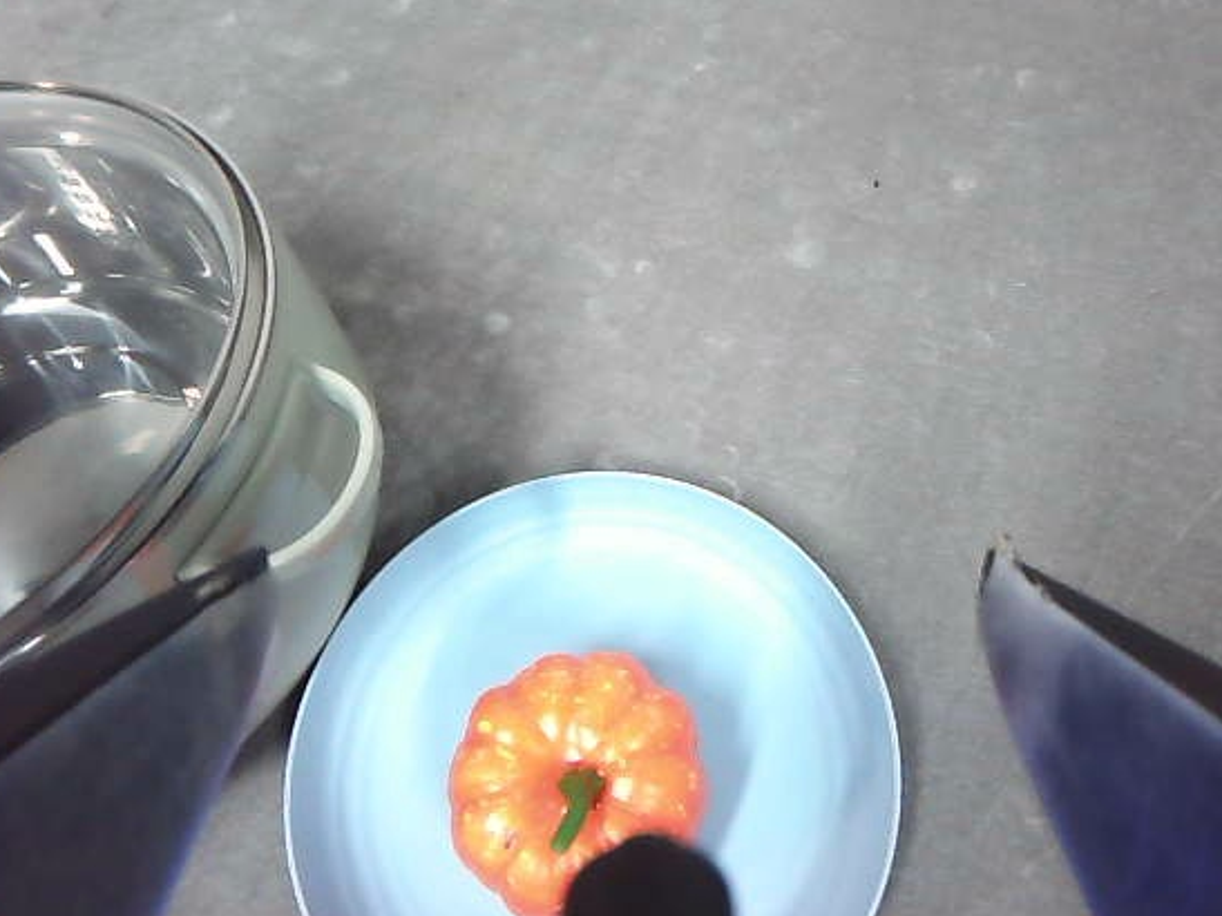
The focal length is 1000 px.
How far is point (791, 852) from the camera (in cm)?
32.8
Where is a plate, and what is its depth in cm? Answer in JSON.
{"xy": [791, 675], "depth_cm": 35.7}
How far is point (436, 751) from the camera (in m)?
0.352
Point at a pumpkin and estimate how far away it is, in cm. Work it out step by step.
Position in the image: (568, 745)
Endpoints: (453, 842), (687, 706)
Apparent size = sqrt((687 - 453)**2 + (842 - 706)**2) = 271 px
True size ~ 7.8 cm
Distance from the camera = focal length * true size / apparent size = 1000 * 7.8 / 271 = 28.8 cm
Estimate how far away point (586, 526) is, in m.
0.385
